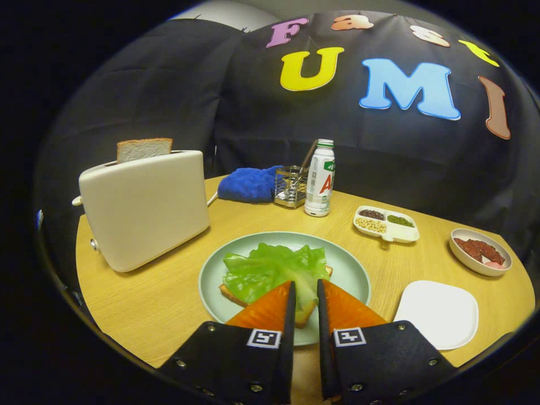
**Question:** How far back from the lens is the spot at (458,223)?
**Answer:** 0.393 m

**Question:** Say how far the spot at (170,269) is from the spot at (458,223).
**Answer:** 0.835 m

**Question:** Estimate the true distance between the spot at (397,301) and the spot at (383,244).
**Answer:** 0.167 m

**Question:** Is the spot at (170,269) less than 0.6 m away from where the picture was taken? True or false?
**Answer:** true

